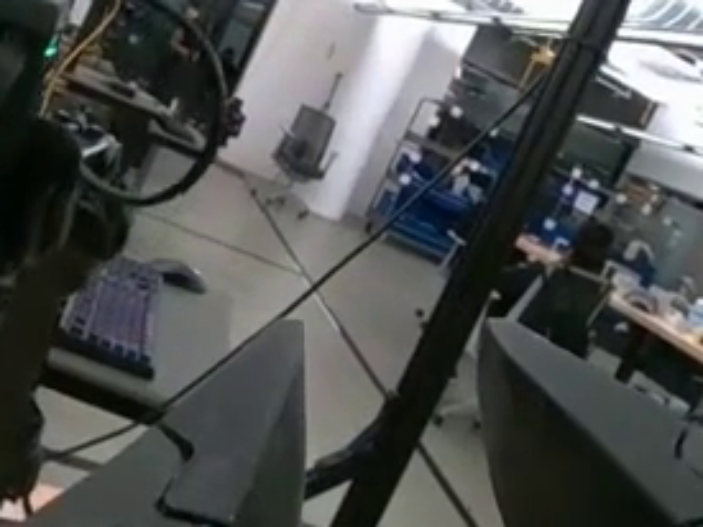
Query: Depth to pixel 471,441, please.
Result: 474.3 centimeters.
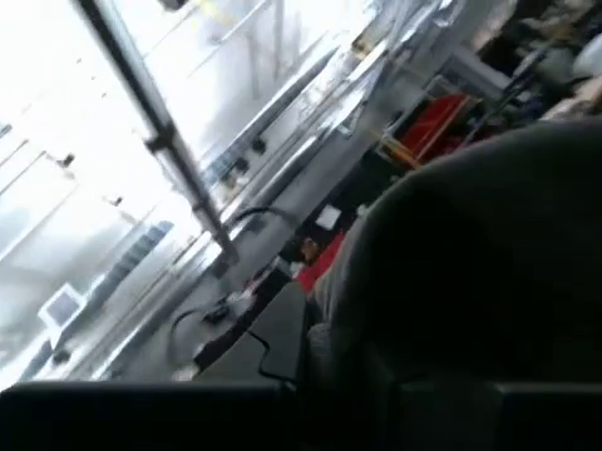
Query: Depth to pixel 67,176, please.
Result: 278.0 centimeters.
